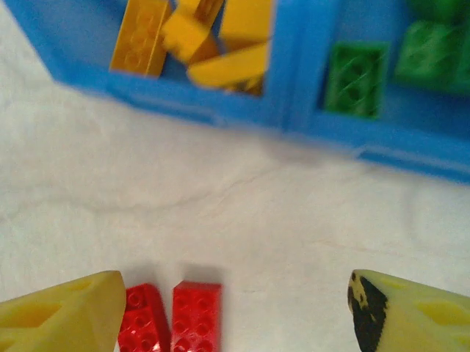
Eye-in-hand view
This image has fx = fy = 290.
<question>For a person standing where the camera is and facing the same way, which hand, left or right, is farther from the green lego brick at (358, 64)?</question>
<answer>left</answer>
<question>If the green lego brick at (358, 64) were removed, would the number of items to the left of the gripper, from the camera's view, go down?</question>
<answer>no</answer>
